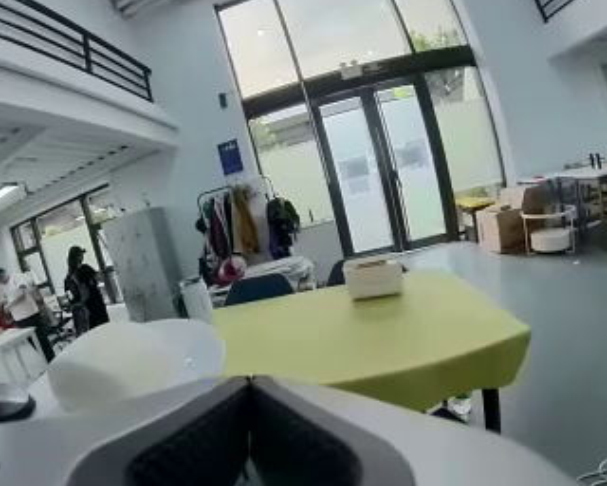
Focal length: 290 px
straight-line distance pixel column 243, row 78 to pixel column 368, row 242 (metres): 3.05
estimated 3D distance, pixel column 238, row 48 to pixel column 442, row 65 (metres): 3.04
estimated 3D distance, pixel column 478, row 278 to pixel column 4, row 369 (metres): 5.97
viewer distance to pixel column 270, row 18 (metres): 3.70
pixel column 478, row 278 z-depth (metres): 2.71
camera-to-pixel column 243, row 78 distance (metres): 3.88
